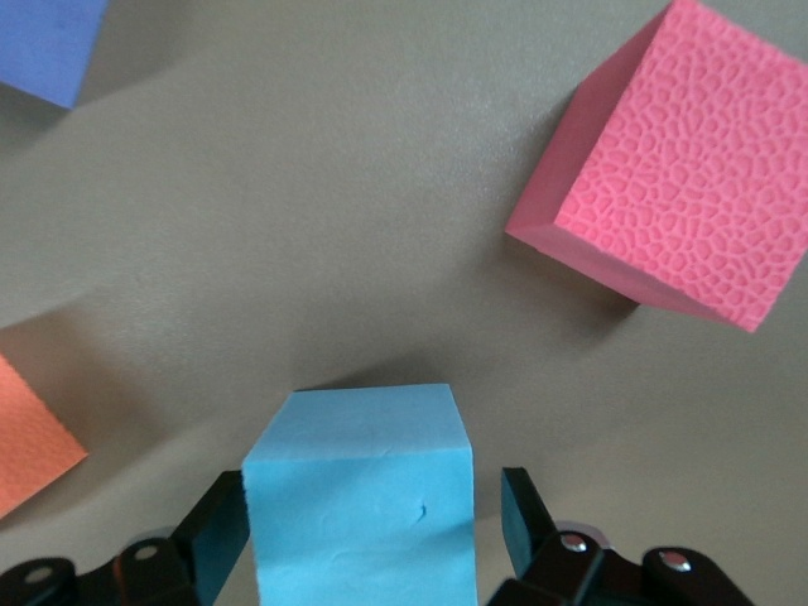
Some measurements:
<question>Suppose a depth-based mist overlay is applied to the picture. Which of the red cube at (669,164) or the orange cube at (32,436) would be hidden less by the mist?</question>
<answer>The red cube.</answer>
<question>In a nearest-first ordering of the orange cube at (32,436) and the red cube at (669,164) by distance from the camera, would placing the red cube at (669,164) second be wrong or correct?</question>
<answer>Wrong.</answer>
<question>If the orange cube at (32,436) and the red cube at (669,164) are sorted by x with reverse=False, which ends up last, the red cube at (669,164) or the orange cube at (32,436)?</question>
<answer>The red cube.</answer>
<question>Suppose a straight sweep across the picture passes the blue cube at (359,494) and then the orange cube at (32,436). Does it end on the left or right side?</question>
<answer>Left.</answer>
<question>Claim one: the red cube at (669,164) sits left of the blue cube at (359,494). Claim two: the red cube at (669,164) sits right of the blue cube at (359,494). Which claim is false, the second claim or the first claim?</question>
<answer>The first claim.</answer>
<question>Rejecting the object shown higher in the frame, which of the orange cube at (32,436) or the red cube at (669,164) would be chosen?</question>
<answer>The orange cube.</answer>
